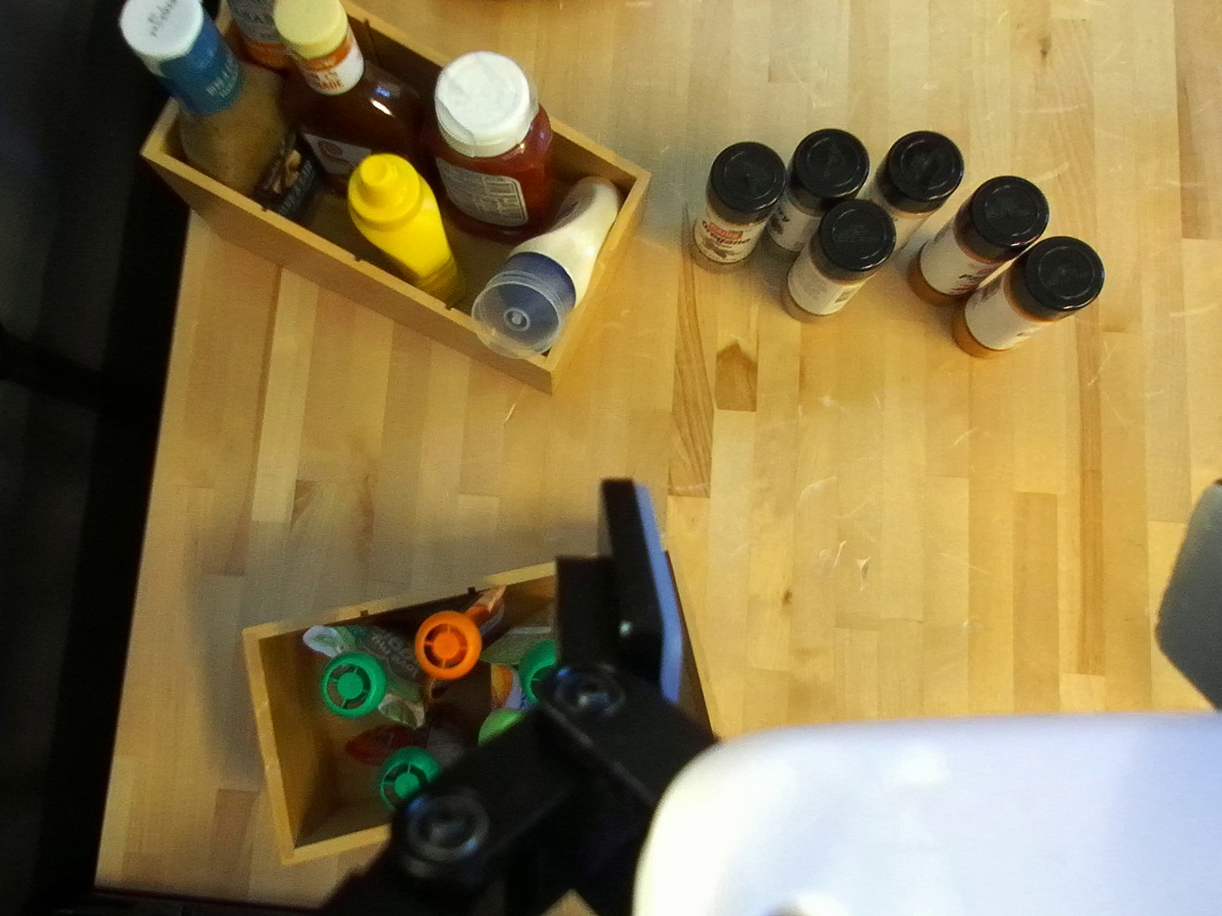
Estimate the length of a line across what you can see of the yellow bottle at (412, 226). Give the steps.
True size ≈ 4.0 cm
Edges: (383, 251), (437, 206)
Size in pixels = √((437 - 383)² + (251 - 206)²) = 70 px
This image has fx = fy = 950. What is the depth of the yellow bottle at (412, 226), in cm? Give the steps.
Distance = focal length · true size / size in pixels = 950 · 4.0 / 70 = 54.3 cm
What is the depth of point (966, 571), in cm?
61.5
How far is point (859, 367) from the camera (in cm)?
64.1
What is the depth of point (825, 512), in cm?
62.6
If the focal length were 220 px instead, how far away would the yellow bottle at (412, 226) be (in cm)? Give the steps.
Distance = focal length · true size / size in pixels = 220 · 4.0 / 70 = 12.6 cm
